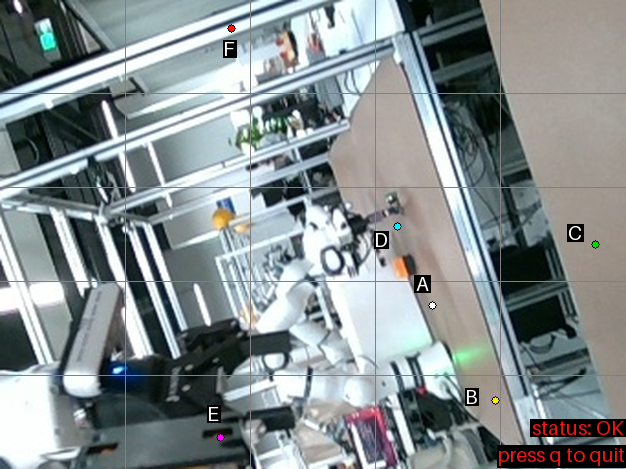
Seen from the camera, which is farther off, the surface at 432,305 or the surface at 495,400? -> surface at 432,305
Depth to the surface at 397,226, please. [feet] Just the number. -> 9.1
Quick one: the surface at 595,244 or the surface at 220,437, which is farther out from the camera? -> surface at 595,244
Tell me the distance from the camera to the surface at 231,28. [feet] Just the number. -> 3.9
